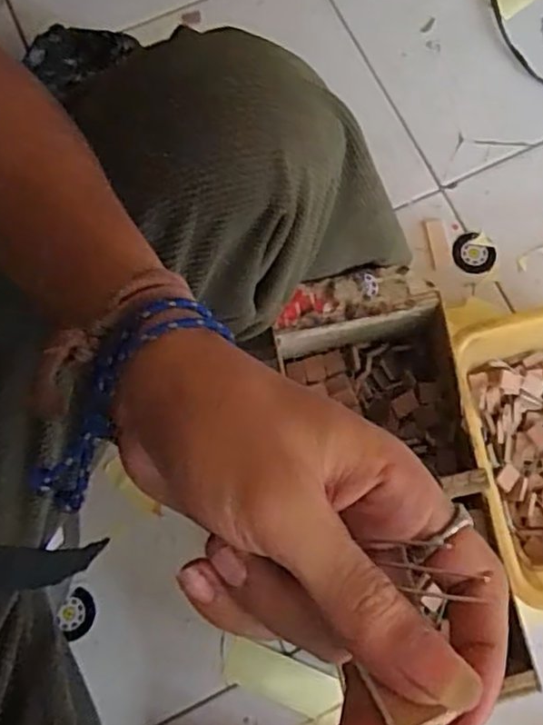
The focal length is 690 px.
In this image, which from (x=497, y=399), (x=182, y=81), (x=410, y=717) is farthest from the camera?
(x=497, y=399)

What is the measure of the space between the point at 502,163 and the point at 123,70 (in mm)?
622

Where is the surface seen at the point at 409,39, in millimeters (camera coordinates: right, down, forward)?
(188, -435, 877)

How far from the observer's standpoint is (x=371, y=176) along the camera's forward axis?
0.453m

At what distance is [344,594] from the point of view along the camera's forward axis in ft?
0.623

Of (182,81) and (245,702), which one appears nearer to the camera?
(182,81)

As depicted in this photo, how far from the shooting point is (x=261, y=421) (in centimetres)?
20.9

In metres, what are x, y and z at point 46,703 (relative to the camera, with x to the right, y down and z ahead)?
(-0.135, 0.207, 0.461)

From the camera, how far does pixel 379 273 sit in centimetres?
63.4

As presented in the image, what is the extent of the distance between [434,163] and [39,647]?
2.168 ft

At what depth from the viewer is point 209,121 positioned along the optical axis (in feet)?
1.089

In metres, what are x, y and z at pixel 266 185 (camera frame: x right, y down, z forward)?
(-0.001, -0.087, 0.331)

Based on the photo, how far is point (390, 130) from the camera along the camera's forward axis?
0.851m

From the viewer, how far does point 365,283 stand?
24.94 inches

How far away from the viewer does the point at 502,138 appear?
0.833m

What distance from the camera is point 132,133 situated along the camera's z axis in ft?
1.104

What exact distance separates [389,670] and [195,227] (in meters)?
0.229

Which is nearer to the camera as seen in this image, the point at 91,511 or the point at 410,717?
the point at 410,717

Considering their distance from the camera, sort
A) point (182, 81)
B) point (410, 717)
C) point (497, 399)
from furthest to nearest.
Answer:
point (497, 399)
point (182, 81)
point (410, 717)

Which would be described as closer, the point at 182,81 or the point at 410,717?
the point at 410,717

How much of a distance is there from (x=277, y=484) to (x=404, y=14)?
87.0 cm

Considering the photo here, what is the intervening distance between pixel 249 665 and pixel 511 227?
57.3 centimetres
